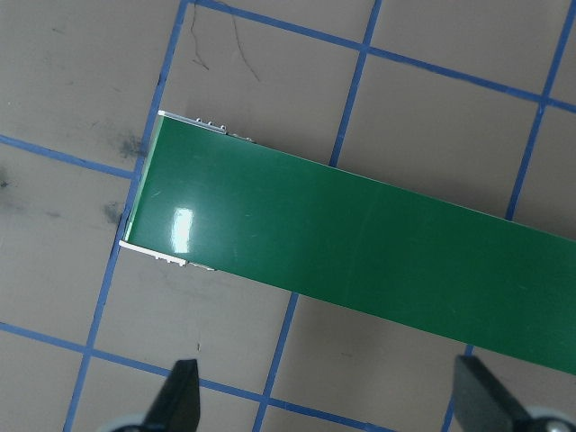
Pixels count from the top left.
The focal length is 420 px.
Prompt: What is the depth value of point (x=223, y=384)? Reply in plain English.
Response: Roughly 546 millimetres from the viewpoint.

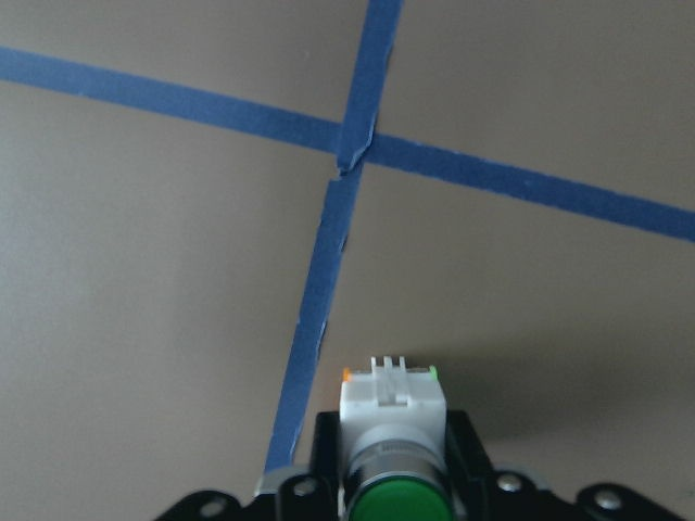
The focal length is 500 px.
Prompt: What is the depth value of point (x=608, y=194)? Reply in plain English.
Response: Roughly 162 millimetres from the viewpoint.

